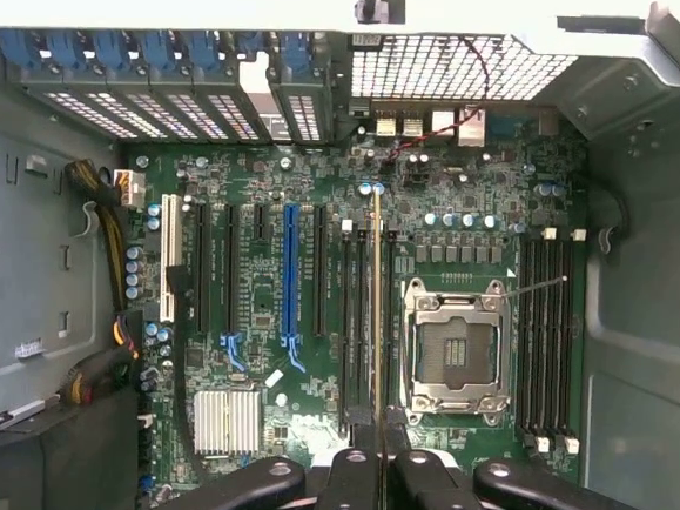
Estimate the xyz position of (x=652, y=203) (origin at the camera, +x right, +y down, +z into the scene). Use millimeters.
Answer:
(176, -29, 256)

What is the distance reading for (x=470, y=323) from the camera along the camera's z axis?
1.045ft

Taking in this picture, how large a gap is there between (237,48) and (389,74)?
0.273ft

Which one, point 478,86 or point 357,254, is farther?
point 357,254

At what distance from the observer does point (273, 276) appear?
324mm

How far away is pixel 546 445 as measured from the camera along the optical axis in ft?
0.987

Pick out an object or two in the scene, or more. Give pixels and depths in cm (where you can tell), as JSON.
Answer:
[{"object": "socket", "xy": [452, 344], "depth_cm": 31.9}, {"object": "ram", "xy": [377, 299]}]

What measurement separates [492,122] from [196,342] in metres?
0.253

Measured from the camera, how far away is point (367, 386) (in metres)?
0.319

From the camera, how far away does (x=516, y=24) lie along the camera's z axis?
176mm

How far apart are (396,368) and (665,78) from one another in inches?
8.77

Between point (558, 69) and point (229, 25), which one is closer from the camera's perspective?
point (229, 25)

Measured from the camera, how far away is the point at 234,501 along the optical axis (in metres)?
0.087

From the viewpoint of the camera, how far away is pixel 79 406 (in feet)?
0.824

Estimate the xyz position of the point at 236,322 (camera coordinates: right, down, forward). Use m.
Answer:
(-0.071, 0.046, 0.317)

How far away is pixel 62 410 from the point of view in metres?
0.241

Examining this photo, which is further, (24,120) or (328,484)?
(24,120)

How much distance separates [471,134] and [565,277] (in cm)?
12.1
